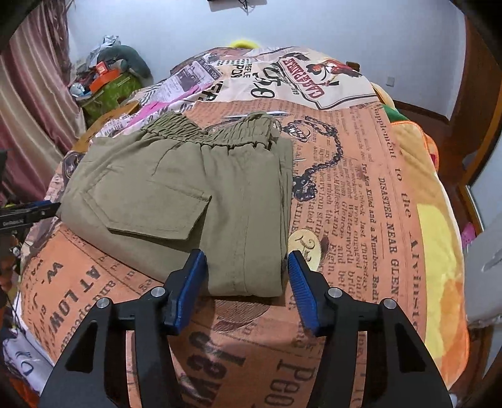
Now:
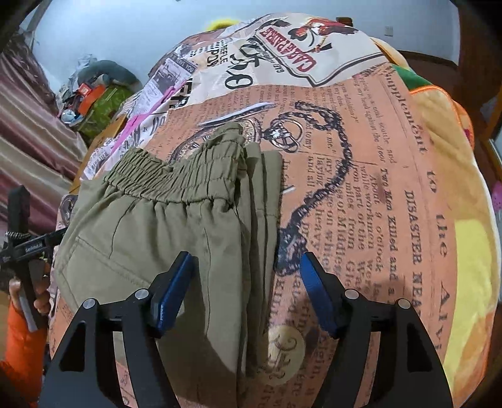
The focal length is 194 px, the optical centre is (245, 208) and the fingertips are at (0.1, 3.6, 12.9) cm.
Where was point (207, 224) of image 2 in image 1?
[251, 156]
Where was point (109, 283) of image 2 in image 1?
[149, 194]
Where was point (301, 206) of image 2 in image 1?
[310, 168]
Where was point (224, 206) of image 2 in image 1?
[264, 148]
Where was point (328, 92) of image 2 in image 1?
[329, 114]
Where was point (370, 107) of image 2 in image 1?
[359, 128]
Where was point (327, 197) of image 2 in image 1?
[326, 168]
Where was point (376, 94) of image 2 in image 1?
[365, 120]
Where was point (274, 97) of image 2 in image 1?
[290, 109]
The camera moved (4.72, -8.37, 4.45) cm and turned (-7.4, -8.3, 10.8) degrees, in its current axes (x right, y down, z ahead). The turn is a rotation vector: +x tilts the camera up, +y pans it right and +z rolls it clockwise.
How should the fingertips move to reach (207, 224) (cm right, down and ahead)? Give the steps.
Same point in image 1: (251, 156)
Lens distortion: small
Corrected for the turn = (251, 156) rotated by (7.4, 8.3, -10.8) degrees = (267, 124)
Disparity in y = 124 - 224 = -100 px
Pixels from centre = 124 - 208 = -84 px
Depth = (focal length * move down - pixels from centre * move ahead) / disparity = (194 * (-8.37) - (-84) * 4.45) / (-100) = (-1623.78 - (-373.8)) / (-100) = -1249.98 / (-100) = 12.5 cm
Right of the camera = (x - centre x) * depth / focal length = (207 - 245) * 12.5 / 194 = -2.4 cm
Down from the camera = (y - centre y) * depth / focal length = (224 - 208) * 12.5 / 194 = 1.0 cm
Offset = (right, down, depth) - fingertips = (-2.4, 1.0, 12.5) - (0.1, 3.6, 12.9) = (-2.5, -2.6, -0.4) cm
Is that point where the fingertips would close? no
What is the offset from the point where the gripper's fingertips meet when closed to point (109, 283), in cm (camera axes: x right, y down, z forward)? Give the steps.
Same point in image 1: (149, 194)
Lens distortion: too large to triangulate
Estimated depth ~ 12.8 cm
Right of the camera ~ -11.8 cm
Down from the camera ~ 6.4 cm
Offset = (right, down, depth) - fingertips = (-11.8, 6.4, 12.8) - (0.1, 3.6, 12.9) = (-11.9, 2.8, -0.1) cm
Is that point where the fingertips would close? no
